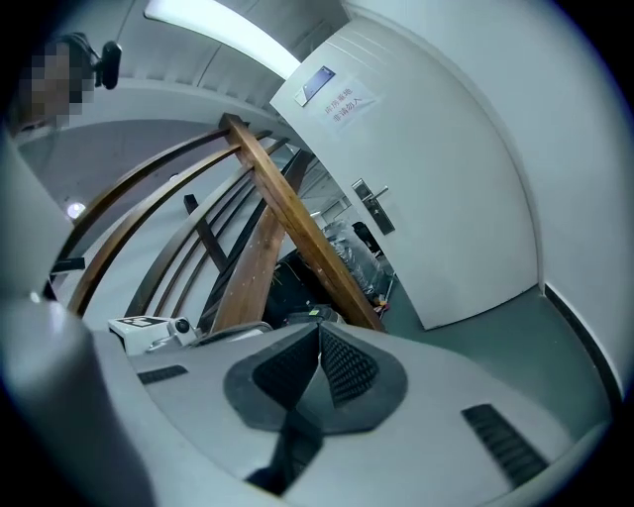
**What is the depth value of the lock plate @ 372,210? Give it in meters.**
0.79

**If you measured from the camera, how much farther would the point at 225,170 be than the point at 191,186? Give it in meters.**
0.51

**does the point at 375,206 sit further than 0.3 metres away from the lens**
Yes.

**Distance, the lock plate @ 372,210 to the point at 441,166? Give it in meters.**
0.42

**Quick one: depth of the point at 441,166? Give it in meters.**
0.55

